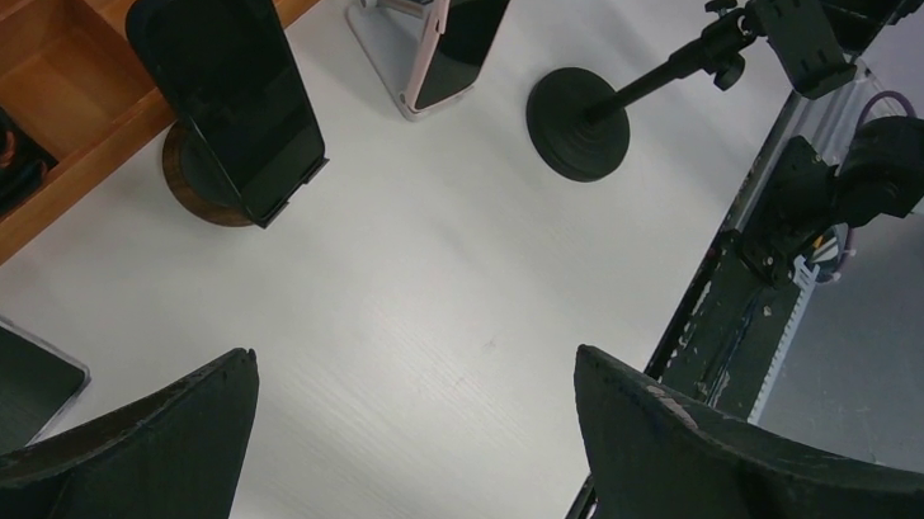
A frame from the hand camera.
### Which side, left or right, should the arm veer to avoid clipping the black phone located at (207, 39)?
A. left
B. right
B.

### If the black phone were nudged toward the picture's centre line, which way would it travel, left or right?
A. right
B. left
A.

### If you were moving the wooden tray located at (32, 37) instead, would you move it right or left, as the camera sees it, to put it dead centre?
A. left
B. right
B.

